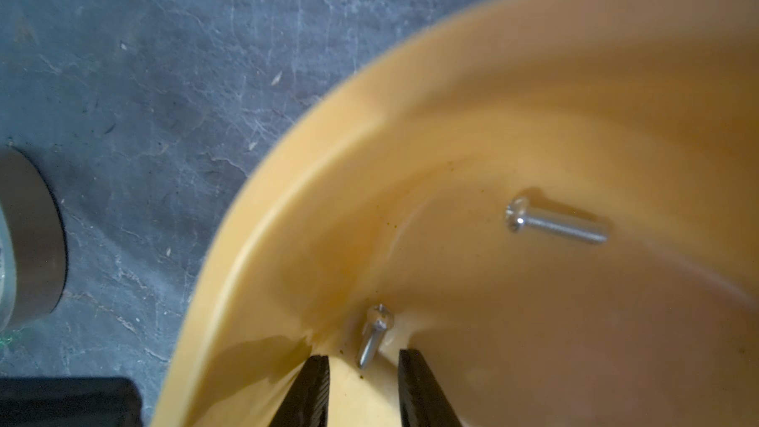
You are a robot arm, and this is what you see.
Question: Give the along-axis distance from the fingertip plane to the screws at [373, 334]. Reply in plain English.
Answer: Ignoring sideways offset, the screws at [373, 334] is ahead of the fingertips along the gripper's pointing direction by 0.007m.

